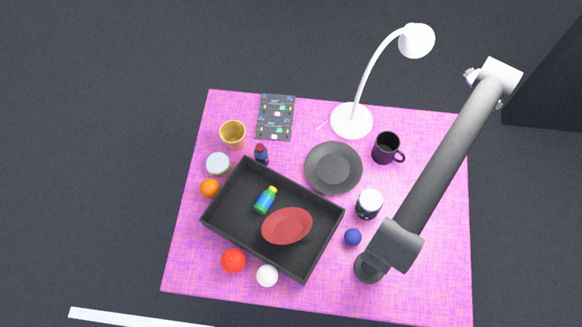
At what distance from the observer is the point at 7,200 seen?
212.0cm

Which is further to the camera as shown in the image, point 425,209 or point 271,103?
point 271,103

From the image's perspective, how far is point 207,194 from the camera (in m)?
1.405

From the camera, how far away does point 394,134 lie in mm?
1424

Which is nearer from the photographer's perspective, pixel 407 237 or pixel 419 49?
pixel 407 237

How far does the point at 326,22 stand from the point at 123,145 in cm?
133.9

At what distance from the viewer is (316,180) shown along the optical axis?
1.456 m

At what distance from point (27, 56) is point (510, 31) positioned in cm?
278.5

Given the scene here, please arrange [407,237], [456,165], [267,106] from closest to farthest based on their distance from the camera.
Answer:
1. [407,237]
2. [456,165]
3. [267,106]

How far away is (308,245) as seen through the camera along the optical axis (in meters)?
1.375

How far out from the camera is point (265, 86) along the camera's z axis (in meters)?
2.360

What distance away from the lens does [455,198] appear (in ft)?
4.700

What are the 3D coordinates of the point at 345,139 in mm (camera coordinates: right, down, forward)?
(192, -86, 1523)

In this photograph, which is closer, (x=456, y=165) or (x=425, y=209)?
(x=425, y=209)

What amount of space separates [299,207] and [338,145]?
0.264 meters

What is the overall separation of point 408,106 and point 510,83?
1372 millimetres

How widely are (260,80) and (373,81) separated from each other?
0.621 metres

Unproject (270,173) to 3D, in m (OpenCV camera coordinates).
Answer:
(-0.068, 0.034, 1.433)

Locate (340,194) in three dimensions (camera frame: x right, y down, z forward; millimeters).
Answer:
(163, 102, 1428)

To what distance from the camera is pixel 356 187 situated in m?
1.455

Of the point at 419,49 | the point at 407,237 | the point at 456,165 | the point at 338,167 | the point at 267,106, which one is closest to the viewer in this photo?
the point at 407,237

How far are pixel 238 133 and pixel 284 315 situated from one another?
0.864 m

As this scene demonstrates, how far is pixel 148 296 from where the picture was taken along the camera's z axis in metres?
1.921
